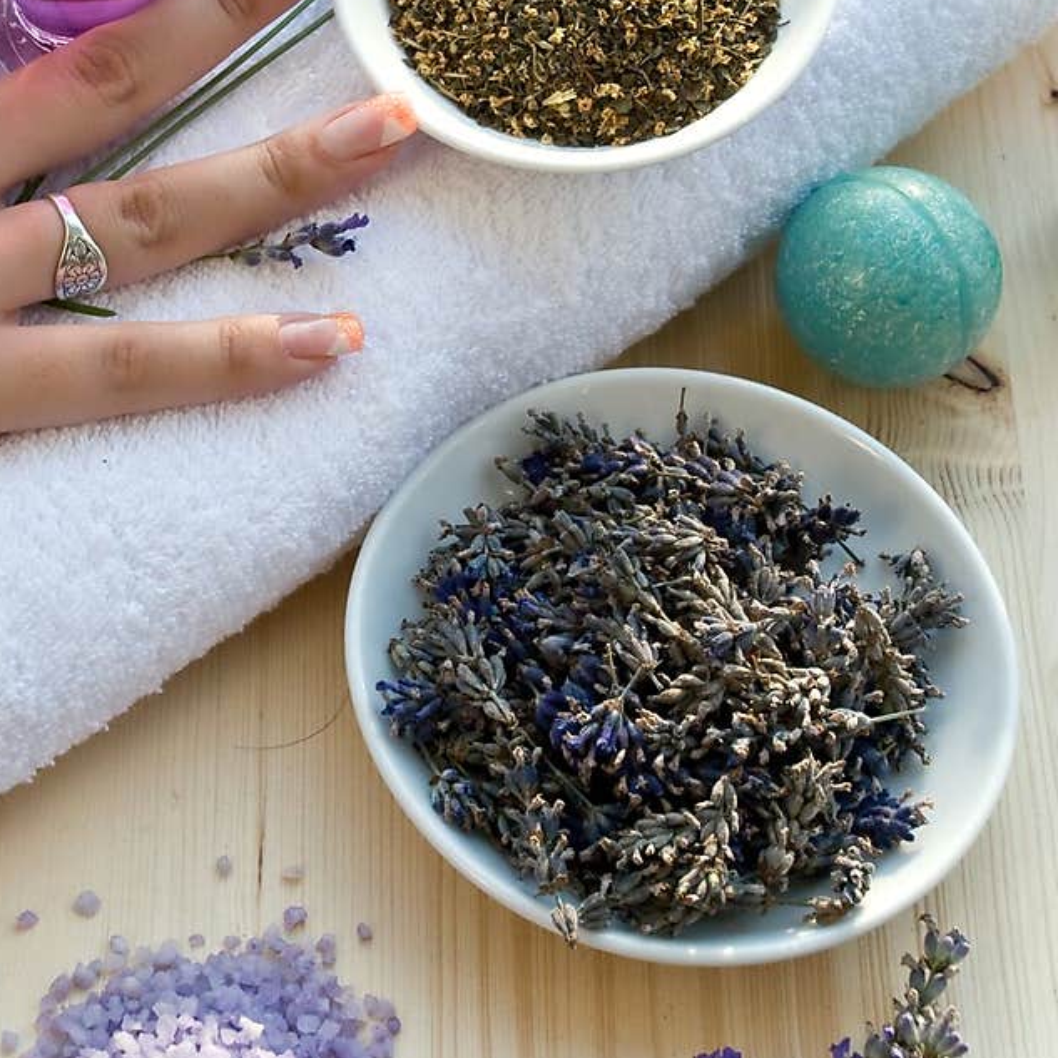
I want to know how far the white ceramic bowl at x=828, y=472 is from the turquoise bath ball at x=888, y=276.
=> 3.9 centimeters
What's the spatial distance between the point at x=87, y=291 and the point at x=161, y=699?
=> 8.0 centimeters
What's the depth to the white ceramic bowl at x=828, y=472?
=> 69.0 centimeters
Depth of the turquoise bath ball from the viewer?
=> 68.8 centimeters
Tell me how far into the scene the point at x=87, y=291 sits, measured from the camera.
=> 67.6 centimeters
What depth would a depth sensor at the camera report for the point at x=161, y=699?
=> 68.6 centimeters
